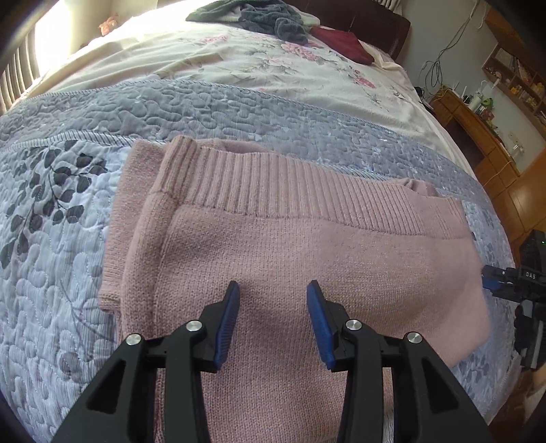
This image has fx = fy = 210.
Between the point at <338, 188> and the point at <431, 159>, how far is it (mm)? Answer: 385mm.
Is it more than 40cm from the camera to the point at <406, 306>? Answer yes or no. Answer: No.
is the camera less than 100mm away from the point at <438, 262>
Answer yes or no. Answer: No.
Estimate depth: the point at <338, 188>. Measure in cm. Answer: 20.5cm.
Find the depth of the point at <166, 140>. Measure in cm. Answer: 20.9cm.
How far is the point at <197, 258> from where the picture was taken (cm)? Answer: 13.2cm.
